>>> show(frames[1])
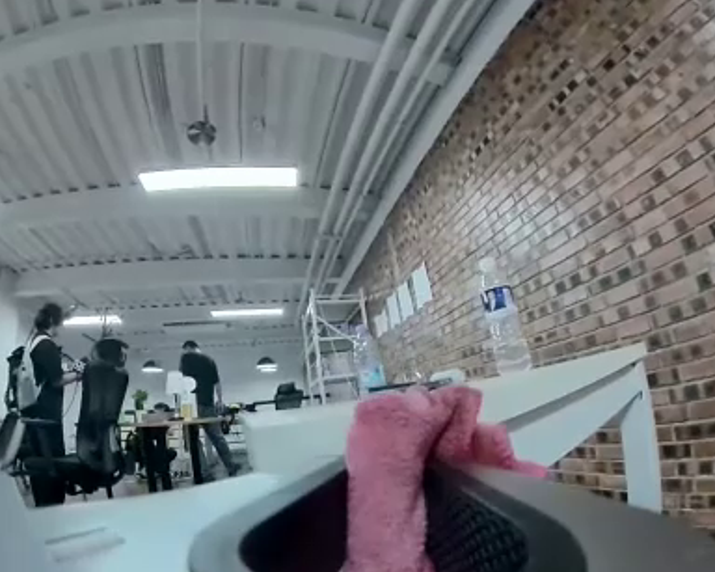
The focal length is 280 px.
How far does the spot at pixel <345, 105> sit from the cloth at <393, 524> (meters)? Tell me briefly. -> Looks like 2.71 meters.
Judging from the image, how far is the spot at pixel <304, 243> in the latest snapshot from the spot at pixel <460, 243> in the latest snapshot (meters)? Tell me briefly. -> I get 2.90 meters.
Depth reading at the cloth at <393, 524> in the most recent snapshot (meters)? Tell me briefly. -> I'd say 0.07 meters.
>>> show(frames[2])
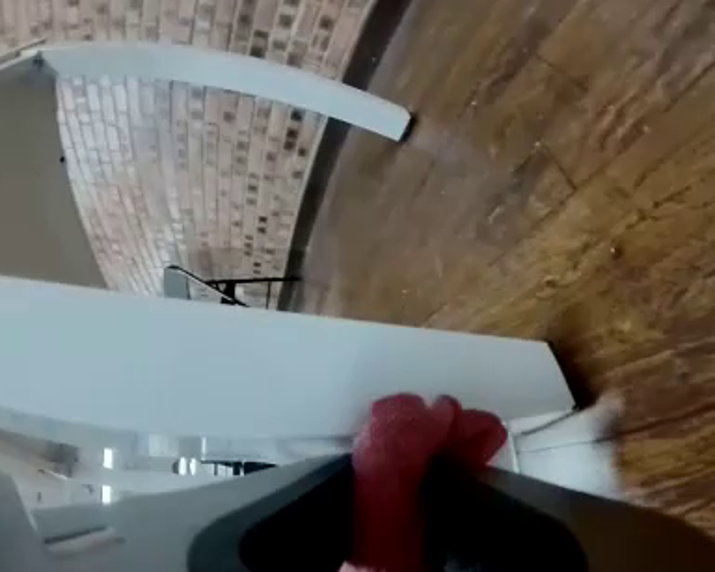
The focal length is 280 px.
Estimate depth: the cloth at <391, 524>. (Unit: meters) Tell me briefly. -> Approximately 0.07 meters.
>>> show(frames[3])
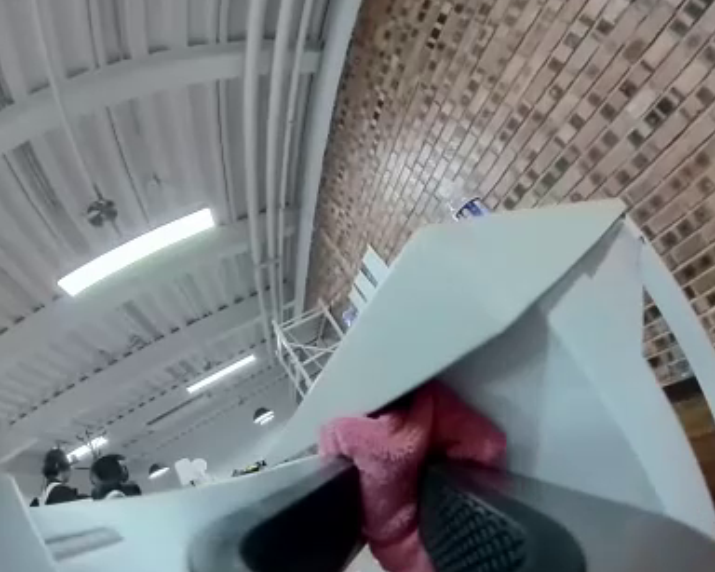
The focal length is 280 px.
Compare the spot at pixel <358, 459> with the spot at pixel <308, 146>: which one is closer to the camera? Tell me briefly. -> The spot at pixel <358, 459>, it seems.
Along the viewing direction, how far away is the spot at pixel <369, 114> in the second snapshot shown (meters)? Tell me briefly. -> 0.47 meters from the camera.
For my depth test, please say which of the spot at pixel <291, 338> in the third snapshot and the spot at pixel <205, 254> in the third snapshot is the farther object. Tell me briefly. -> Farther: the spot at pixel <291, 338> in the third snapshot
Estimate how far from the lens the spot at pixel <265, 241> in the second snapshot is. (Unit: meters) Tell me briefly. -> About 1.54 meters.
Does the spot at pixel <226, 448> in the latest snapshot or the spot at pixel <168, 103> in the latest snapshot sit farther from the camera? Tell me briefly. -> The spot at pixel <226, 448> in the latest snapshot is further.
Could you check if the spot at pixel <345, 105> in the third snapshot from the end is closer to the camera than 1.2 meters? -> No.
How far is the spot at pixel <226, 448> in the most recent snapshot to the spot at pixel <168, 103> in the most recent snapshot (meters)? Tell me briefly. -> 5.10 meters
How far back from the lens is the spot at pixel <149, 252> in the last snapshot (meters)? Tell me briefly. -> It's 1.88 meters away.
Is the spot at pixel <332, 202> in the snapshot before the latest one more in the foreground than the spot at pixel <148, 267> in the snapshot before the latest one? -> Yes.
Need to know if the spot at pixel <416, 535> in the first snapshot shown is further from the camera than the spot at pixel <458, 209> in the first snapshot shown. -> No.
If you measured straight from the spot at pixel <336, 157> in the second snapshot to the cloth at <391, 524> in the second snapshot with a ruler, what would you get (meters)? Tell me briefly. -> Just about 1.23 meters.
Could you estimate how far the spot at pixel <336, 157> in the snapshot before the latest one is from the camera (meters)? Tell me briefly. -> It's roughly 1.13 meters from the lens.
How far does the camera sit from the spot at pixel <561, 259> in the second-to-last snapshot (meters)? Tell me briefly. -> The depth is 0.18 meters.
